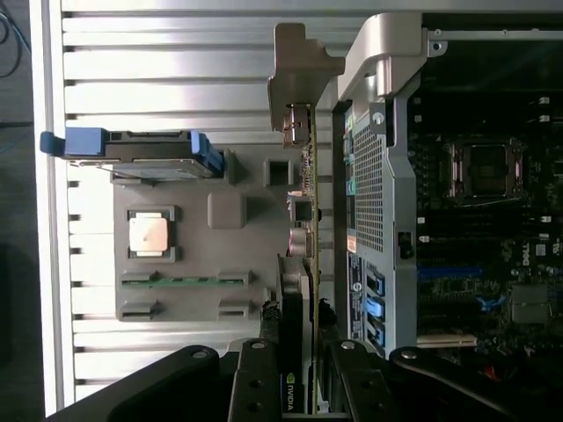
Along the camera's viewing axis, the processor socket near column 486, row 166 is 40 centimetres out.
The width of the processor socket near column 486, row 166 is 9 centimetres.
